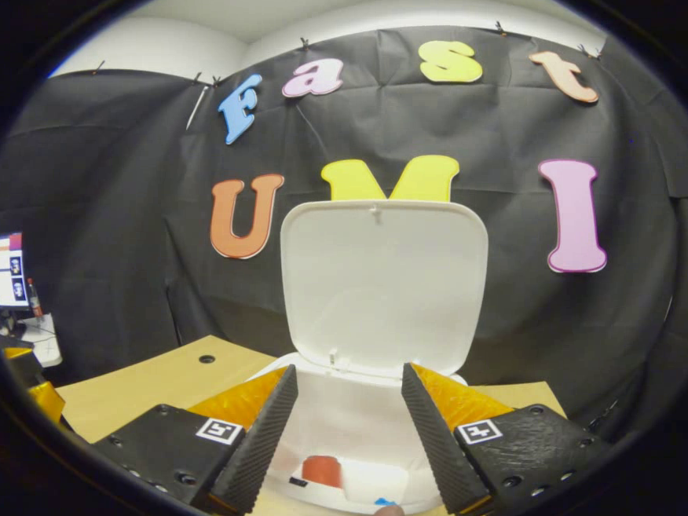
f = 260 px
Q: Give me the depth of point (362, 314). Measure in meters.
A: Measured from the camera, point (362, 314) is 0.231 meters away.
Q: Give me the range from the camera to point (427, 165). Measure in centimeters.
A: The distance between the lens and point (427, 165) is 52.7 centimeters.
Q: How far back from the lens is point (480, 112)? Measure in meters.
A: Point (480, 112) appears at a camera distance of 0.468 meters.
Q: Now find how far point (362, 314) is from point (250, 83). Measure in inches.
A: As the crow flies, point (250, 83) to point (362, 314) is 43.6 inches.
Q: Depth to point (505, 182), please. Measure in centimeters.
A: The range from the camera to point (505, 182) is 45.7 centimeters.
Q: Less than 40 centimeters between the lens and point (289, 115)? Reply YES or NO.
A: NO
